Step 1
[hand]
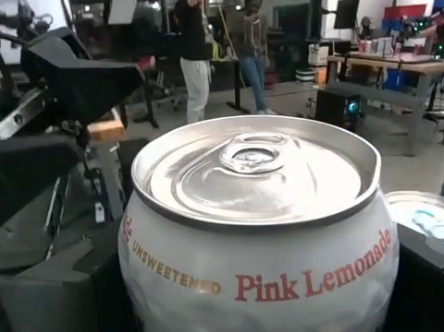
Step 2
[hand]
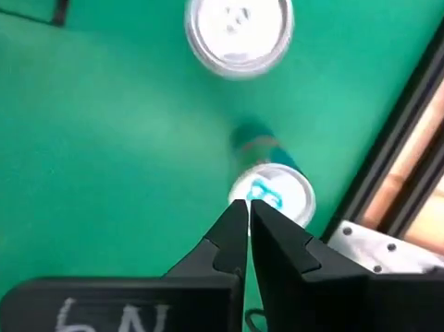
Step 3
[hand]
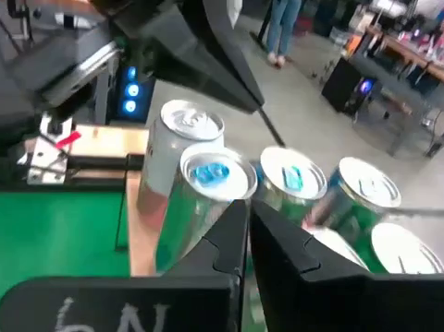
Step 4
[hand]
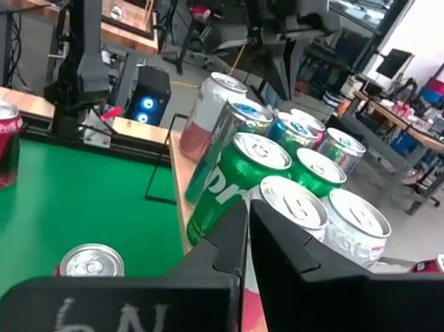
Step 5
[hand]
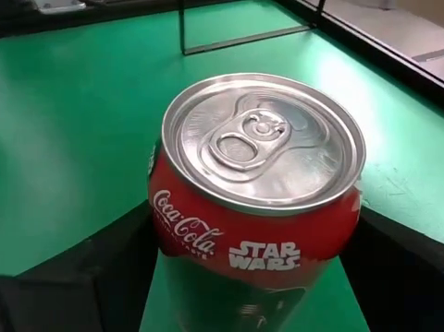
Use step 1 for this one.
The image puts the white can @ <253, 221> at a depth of 0.05 m.
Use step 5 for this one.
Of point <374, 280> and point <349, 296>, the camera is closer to point <374, 280>.
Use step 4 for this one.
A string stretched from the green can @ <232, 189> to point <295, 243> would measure 0.18 m.
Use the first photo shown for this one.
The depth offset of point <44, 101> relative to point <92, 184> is -1.83 m.
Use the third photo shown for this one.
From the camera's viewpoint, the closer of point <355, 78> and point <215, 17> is point <215, 17>.
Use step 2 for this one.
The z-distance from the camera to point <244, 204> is 0.10 m.
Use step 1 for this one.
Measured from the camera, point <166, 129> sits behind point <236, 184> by 3.59 m.
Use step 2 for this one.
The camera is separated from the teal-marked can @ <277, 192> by 0.18 m.
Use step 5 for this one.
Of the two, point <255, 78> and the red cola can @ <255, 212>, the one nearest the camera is the red cola can @ <255, 212>.
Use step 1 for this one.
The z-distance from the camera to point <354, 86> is 3.27 m.
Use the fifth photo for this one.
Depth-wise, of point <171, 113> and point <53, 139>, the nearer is point <171, 113>.
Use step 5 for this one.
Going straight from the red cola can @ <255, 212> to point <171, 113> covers 0.04 m.
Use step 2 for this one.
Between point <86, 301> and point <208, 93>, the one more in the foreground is point <86, 301>.
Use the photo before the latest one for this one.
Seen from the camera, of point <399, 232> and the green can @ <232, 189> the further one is point <399, 232>.
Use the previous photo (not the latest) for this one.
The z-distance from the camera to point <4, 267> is 0.36 m.
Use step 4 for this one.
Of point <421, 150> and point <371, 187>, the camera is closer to point <421, 150>.
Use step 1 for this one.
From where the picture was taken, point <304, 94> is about 4.59 m away.
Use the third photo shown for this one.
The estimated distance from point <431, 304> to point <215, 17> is 0.17 m.
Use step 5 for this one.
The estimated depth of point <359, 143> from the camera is 0.08 m.
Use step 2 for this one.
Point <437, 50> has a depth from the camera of 0.27 m.
